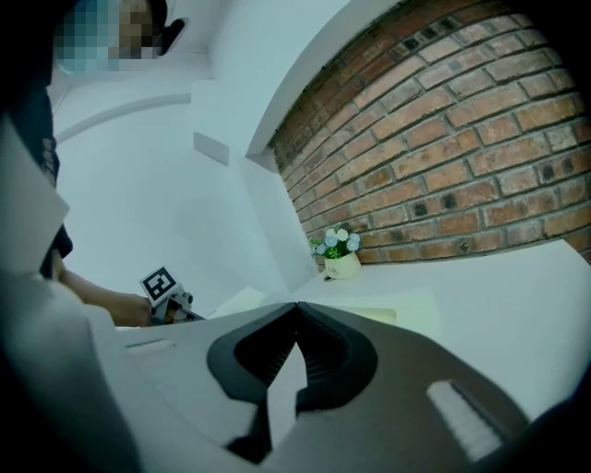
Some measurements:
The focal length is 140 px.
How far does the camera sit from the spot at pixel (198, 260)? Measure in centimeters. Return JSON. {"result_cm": 55.1}
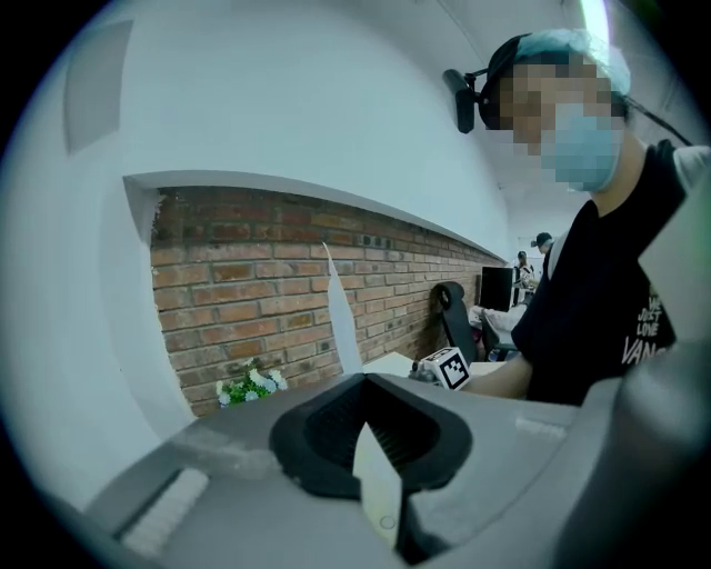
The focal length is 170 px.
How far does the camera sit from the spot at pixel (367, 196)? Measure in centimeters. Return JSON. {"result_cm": 49.1}
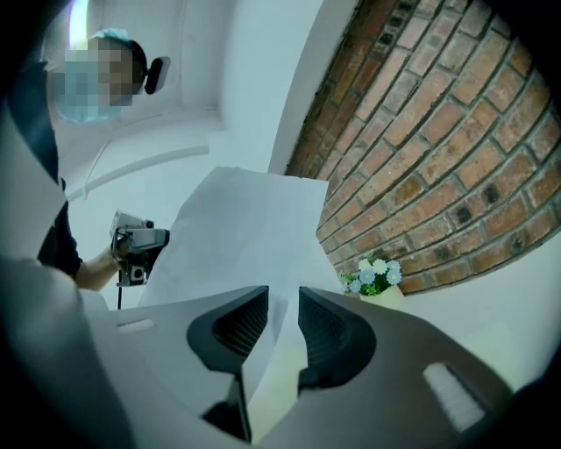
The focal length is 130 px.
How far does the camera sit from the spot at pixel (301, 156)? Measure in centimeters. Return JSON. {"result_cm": 55.4}
